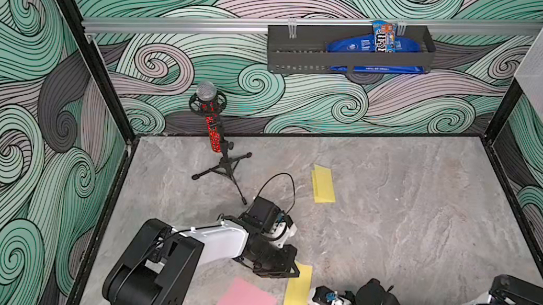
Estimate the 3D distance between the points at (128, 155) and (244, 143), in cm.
38.0
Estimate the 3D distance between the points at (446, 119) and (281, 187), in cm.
59.0
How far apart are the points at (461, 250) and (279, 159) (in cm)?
56.9
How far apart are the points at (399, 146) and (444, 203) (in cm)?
24.0
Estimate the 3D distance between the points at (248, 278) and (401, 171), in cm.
55.1
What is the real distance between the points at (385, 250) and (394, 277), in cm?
7.6
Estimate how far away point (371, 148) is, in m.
1.206
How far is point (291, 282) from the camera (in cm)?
90.1
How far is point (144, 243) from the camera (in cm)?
52.5
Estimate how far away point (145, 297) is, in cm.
49.0
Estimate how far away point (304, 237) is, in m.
0.999
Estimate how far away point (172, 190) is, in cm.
110.1
